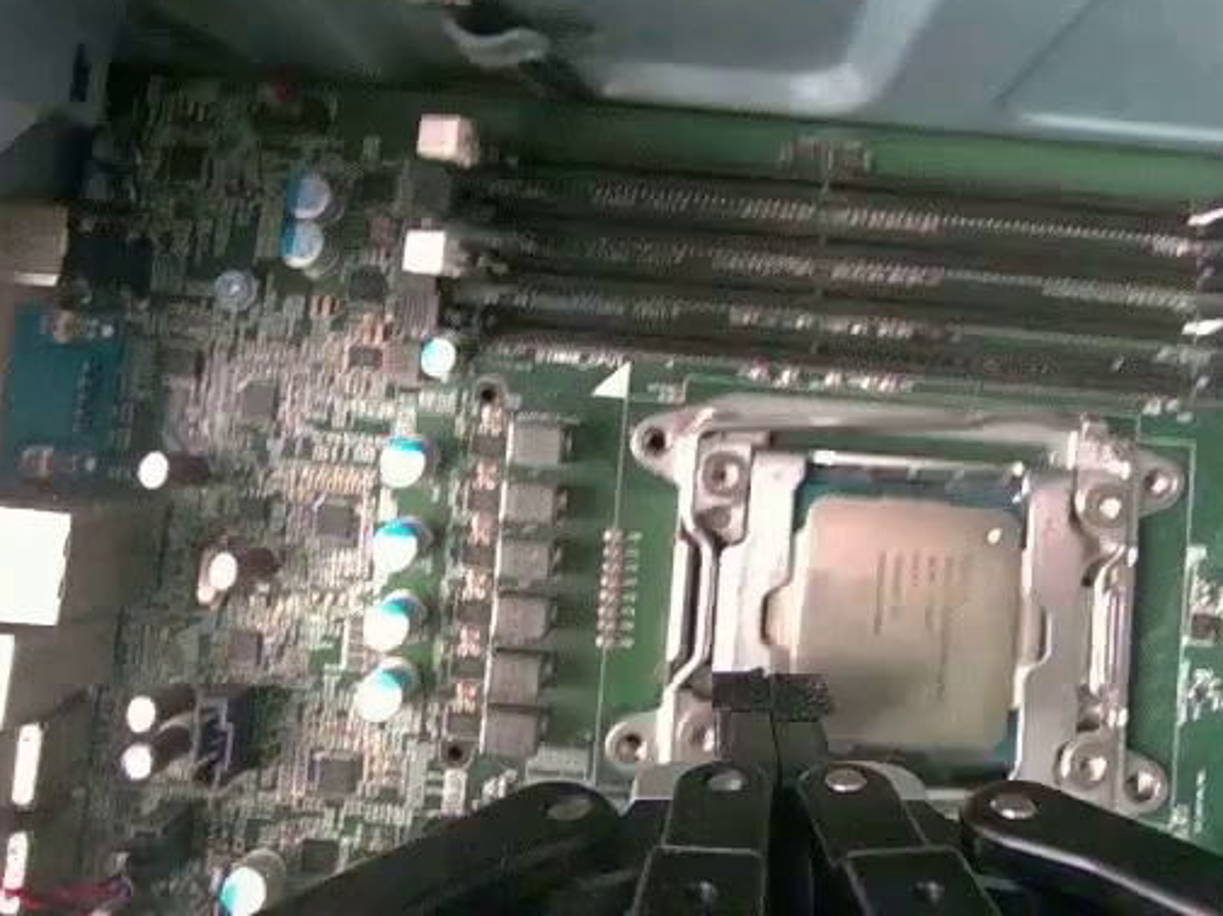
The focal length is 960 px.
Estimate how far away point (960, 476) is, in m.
0.174
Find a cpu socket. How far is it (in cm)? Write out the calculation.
Position in the image: (936, 558)
Edge pixels: (674, 587), (1131, 616)
Apparent span = √((1131 - 674)² + (616 - 587)²) = 458 px
Real span ≈ 8.2 cm
Depth = focal length · real span / apparent span = 960 · 8.2 / 458 = 17.2 cm
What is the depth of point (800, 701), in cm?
14.9
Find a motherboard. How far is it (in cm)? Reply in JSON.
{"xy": [536, 413], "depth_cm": 17.8}
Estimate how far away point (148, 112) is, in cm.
18.2
